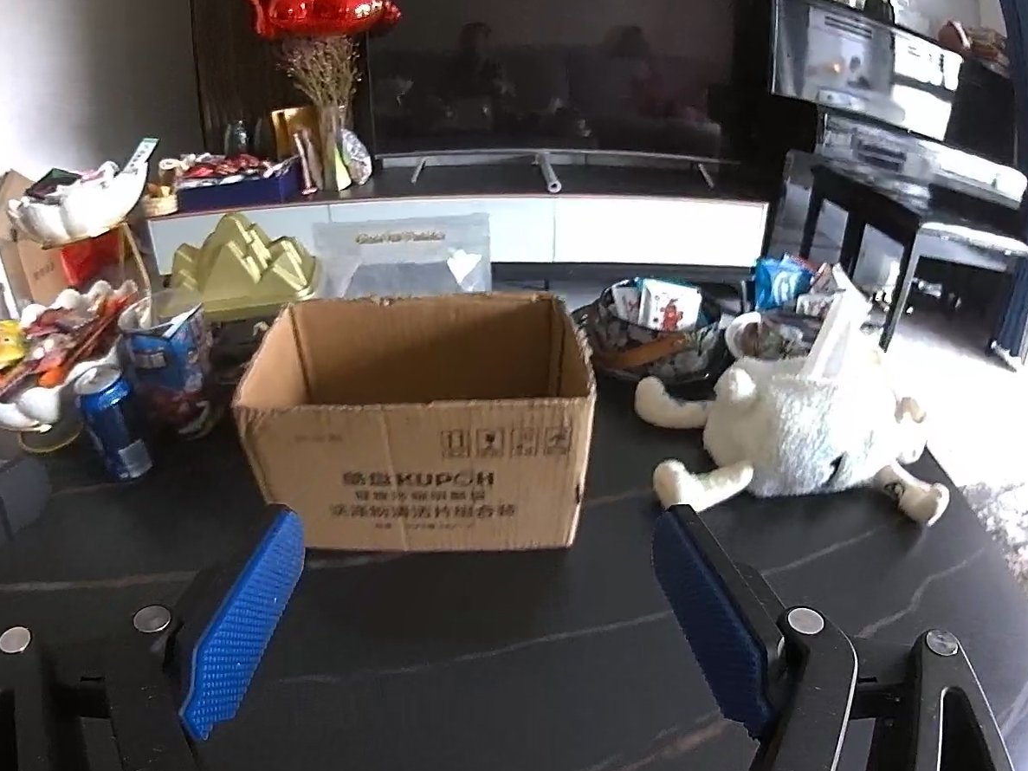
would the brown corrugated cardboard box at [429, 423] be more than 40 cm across no
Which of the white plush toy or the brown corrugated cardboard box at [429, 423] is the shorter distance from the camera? the brown corrugated cardboard box
